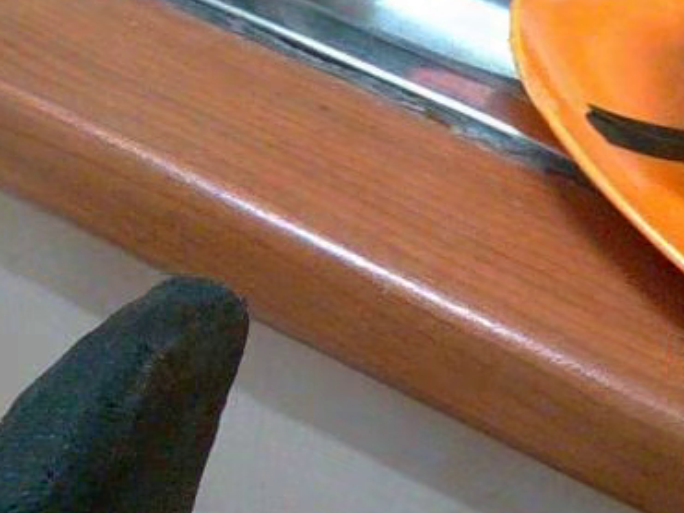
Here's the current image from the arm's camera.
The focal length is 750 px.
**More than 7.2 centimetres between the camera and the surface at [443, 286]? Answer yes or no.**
yes

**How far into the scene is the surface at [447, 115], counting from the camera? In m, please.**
0.213 metres

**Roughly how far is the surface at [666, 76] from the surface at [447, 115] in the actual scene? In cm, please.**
8.0 centimetres

